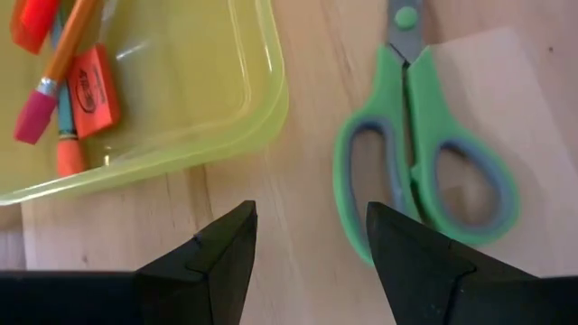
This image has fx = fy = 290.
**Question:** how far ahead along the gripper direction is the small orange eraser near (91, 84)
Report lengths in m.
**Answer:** Approx. 0.054 m.

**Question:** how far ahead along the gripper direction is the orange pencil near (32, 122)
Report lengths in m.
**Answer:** Approx. 0.041 m.

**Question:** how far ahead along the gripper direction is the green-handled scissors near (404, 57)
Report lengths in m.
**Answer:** Approx. 0.053 m.

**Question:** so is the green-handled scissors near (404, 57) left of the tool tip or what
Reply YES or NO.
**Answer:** NO

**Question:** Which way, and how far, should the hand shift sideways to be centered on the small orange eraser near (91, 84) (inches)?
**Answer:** It's 4.4 in left.

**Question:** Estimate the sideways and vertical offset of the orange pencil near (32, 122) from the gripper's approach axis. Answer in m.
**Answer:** Aligning the claw with the orange pencil near (32, 122) in gripper coordinates takes 0.135 m left and 0.027 m up.

